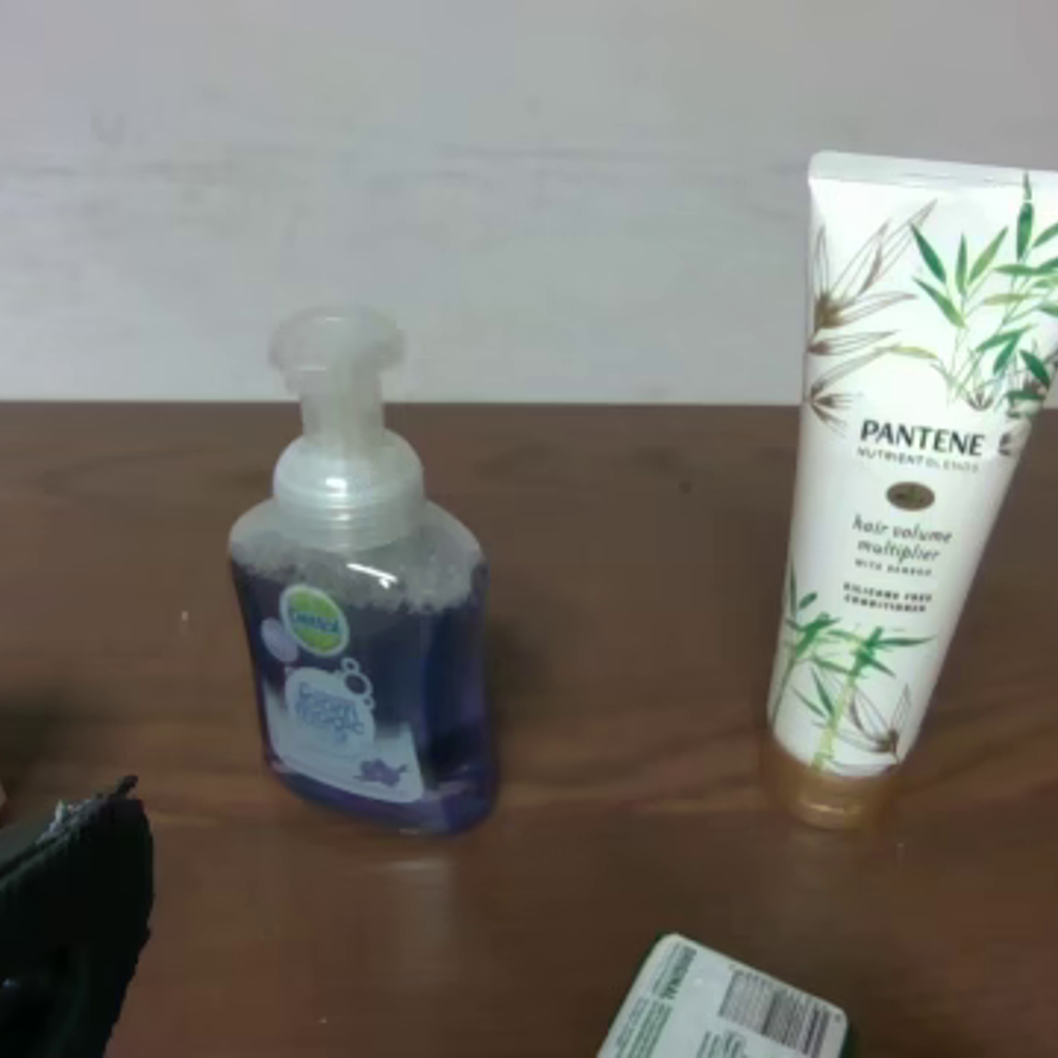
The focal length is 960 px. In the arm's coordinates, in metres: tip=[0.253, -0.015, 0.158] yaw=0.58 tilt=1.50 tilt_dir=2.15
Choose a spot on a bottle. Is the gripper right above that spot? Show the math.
Bottle: at (357, 562)
Where the gripper would land: below the image
Gap right in the image ≈ -0.068 m
Gap up in the image ≈ 0.158 m
Image right, in the arm's axes = (cos(yaw), sin(yaw)) = (cos(0.58), sin(0.58)) = (0.836, 0.548)
Image up, in the arm's axes = (-sin(yaw), cos(yaw)) = (-0.548, 0.836)
Move = gap right × image right + gap up × image up = -0.068 × (0.836, 0.548) + 0.158 × (-0.548, 0.836) = (-0.143, 0.095) m
Target = tip + move = (0.253, -0.015) + (-0.143, 0.095) = (0.110, 0.080) m
Length of the move = √((-0.143)² + 0.095²) = 0.172 m
Lined up (within 0.02 m)? 0.172 ≥ 0.02, so no
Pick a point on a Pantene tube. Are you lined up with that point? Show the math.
Pantene tube: at (956, 248)
Where the gripper would land: below the image
Gap right in the image ≈ 0.085 m
Gap up in the image ≈ 0.166 m
Image right, in the arm's axes = (cos(yaw), sin(yaw)) = (cos(0.58), sin(0.58)) = (0.836, 0.548)
Image up, in the arm's axes = (-sin(yaw), cos(yaw)) = (-0.548, 0.836)
Move = gap right × image right + gap up × image up = 0.085 × (0.836, 0.548) + 0.166 × (-0.548, 0.836) = (-0.020, 0.185) m
Target = tip + move = (0.253, -0.015) + (-0.020, 0.185) = (0.233, 0.170) m
Length of the move = √((-0.020)² + 0.185²) = 0.186 m
Lined up (within 0.02 m)? 0.186 ≥ 0.02, so no
